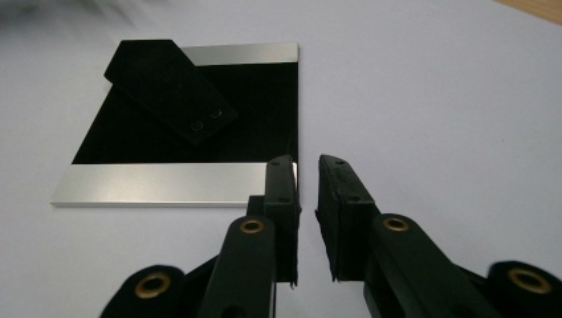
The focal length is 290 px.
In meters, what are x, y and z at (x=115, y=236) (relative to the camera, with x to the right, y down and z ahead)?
(-0.100, 0.047, 0.173)

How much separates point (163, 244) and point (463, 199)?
183 mm

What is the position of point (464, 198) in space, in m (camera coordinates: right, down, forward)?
(0.113, 0.024, 0.176)

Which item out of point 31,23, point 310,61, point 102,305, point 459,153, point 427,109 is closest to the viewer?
point 102,305

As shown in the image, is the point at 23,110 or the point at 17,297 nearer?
the point at 17,297

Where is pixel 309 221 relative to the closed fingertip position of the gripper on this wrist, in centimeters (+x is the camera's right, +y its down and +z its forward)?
(0.8, 3.1, 6.0)

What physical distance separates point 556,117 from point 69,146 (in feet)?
1.173

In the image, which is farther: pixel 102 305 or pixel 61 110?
pixel 61 110

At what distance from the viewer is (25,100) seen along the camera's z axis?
24.4 centimetres

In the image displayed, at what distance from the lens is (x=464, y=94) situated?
222 millimetres

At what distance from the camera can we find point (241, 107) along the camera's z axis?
0.221m

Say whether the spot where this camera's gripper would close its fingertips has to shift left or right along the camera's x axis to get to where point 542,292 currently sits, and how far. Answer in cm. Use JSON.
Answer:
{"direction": "right", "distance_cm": 4.0}

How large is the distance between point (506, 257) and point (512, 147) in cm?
8.0

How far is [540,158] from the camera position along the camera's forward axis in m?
0.189

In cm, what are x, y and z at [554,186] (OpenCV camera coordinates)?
(17.0, 1.7, 17.8)

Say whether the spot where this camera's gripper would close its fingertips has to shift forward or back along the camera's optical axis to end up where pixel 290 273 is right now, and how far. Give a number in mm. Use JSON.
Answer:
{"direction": "back", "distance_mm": 35}

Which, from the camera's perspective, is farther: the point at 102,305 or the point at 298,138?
the point at 298,138

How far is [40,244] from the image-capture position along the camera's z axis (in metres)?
0.173

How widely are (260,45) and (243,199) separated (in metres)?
0.154

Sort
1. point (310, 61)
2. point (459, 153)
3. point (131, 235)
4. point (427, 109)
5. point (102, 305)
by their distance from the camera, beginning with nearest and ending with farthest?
point (102, 305) < point (131, 235) < point (459, 153) < point (427, 109) < point (310, 61)

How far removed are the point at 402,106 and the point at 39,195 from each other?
264 mm

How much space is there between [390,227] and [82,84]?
0.283 metres

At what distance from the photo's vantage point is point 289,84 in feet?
0.757

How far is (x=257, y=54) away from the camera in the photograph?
0.256 metres

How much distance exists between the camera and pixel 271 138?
0.204 meters

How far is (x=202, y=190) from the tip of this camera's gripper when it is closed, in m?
0.094

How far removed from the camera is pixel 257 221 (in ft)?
0.235
